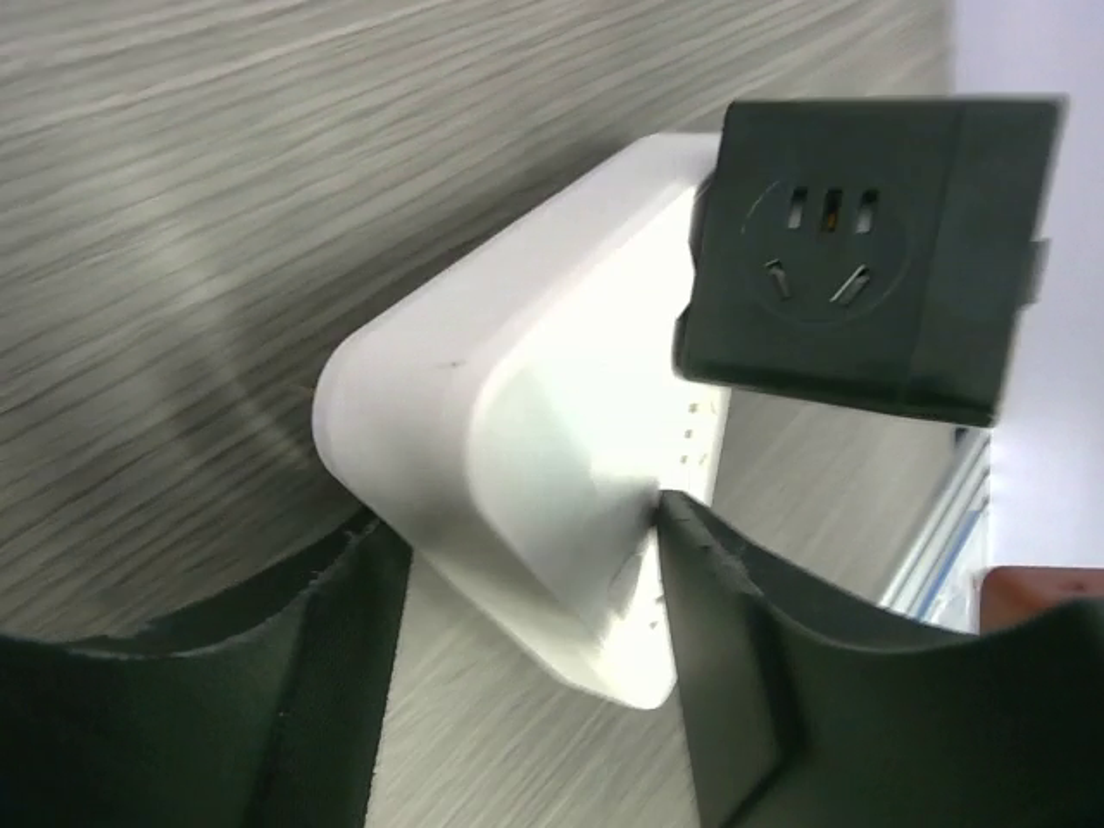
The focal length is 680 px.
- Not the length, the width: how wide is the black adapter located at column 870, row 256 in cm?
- approx. 6.1 centimetres
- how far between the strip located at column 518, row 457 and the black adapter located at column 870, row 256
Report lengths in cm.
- approx. 7.3 centimetres
